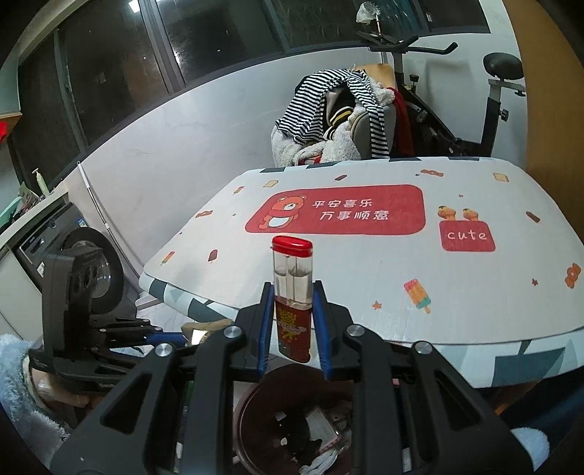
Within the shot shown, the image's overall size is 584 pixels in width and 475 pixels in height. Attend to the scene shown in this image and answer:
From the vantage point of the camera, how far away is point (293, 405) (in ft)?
1.389

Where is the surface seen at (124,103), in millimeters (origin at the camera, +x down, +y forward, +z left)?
(-804, 915, 1032)

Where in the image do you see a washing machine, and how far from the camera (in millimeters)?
(111, 252), 1030 millimeters

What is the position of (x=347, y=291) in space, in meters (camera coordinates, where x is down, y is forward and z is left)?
(0.075, 0.285, -0.073)

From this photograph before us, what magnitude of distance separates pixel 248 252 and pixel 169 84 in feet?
4.207

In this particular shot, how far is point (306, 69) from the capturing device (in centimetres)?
109.8

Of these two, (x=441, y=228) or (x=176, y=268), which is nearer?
(x=441, y=228)

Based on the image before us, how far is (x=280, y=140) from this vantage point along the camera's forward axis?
108.7 cm

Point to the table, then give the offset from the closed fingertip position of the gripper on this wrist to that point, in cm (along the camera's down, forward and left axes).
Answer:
[365, 267], offset (1.1, 17.8, -10.4)

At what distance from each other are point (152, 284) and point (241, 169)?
3.122ft

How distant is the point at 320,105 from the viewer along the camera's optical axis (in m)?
0.863

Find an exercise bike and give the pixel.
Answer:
(491, 120)

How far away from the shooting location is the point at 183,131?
1.040m

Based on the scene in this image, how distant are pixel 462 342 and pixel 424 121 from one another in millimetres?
1172

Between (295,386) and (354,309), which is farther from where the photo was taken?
(295,386)

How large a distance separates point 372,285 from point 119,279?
138.4 centimetres

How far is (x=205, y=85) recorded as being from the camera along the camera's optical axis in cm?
96.5

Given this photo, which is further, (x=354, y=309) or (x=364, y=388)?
(x=354, y=309)

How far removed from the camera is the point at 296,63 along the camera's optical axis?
1.061m

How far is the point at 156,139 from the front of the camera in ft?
3.270
